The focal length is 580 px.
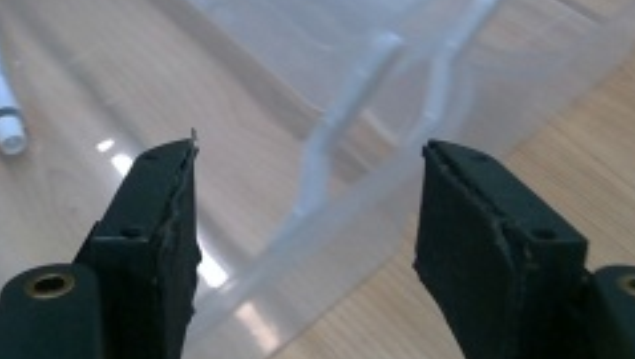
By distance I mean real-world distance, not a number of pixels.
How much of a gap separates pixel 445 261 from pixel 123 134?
0.826 feet

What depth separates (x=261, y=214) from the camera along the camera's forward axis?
28.4 cm

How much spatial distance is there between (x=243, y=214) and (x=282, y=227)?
21 mm

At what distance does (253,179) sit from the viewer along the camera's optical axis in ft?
0.968

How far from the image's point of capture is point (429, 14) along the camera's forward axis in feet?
1.204

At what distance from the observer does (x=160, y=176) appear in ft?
0.286

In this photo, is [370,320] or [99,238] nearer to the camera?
[99,238]

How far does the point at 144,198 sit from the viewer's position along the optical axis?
3.18 inches

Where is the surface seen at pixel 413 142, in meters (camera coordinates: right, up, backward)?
(0.048, 0.019, -0.300)

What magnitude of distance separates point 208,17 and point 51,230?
0.169m

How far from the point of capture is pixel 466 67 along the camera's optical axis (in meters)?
0.342

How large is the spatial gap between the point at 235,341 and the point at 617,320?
202 mm

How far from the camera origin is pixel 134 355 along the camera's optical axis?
0.246 feet

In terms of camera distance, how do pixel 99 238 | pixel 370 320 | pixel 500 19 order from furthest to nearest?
pixel 500 19, pixel 370 320, pixel 99 238

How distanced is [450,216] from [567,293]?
21 millimetres

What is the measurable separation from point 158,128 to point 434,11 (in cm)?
18.8

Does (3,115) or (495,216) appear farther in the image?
(3,115)

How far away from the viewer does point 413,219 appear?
0.287 m

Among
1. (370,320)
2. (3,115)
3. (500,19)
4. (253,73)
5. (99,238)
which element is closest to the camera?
(99,238)

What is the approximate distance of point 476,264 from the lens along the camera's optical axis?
3.29 inches

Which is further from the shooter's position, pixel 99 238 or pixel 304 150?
pixel 304 150

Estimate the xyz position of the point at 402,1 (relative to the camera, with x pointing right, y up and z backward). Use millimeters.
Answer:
(55, 116, -378)

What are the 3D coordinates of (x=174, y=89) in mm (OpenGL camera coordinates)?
(-84, 53, -329)
